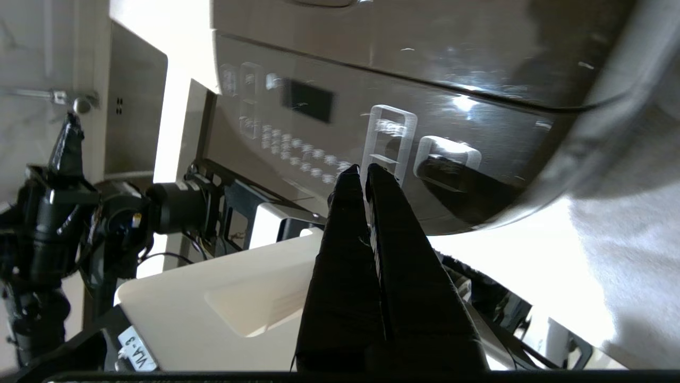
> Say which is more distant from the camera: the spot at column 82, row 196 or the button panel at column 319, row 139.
spot at column 82, row 196
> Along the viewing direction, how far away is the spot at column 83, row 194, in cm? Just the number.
44.3
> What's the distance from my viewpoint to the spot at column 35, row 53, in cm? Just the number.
94.4
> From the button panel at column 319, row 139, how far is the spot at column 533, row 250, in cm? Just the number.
24.0
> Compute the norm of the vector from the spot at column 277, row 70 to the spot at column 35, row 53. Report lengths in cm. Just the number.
115.2
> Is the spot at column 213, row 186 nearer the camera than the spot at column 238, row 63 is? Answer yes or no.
no
